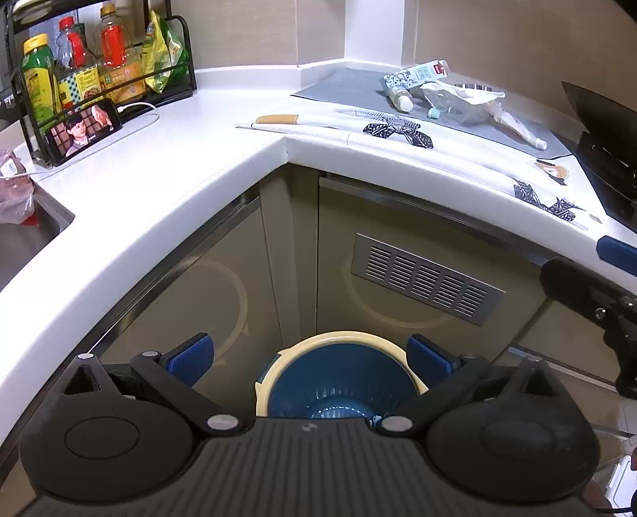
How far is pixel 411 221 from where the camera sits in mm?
354

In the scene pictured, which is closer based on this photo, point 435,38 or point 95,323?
point 95,323

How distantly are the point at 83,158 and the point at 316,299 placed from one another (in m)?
0.512

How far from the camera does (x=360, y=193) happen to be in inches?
14.28

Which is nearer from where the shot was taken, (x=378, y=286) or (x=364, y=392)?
(x=378, y=286)

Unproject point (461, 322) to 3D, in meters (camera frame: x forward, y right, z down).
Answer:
(0.419, 0.238, 0.091)

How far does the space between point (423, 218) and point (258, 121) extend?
0.251m

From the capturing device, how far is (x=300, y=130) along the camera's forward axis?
0.338 metres

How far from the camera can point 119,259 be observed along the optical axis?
7.88 inches

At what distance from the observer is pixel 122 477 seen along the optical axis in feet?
0.117

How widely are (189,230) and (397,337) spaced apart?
1.369 feet

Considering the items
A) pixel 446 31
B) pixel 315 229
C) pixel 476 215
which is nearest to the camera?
pixel 476 215

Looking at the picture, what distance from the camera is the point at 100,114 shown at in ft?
1.361

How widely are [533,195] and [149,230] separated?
14.62 inches

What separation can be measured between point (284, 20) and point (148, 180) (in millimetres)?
431

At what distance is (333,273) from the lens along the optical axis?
0.496m

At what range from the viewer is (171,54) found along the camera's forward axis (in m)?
0.502

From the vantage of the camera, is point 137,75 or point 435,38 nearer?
point 137,75

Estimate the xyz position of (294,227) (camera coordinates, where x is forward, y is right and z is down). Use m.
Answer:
(0.466, -0.026, -0.060)

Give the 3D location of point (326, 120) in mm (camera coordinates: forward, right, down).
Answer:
(336, 19, -180)

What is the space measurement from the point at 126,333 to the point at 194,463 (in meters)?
0.251

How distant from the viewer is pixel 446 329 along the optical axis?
0.448m

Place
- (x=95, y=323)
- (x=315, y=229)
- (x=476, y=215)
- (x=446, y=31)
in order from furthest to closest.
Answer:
1. (x=446, y=31)
2. (x=315, y=229)
3. (x=476, y=215)
4. (x=95, y=323)
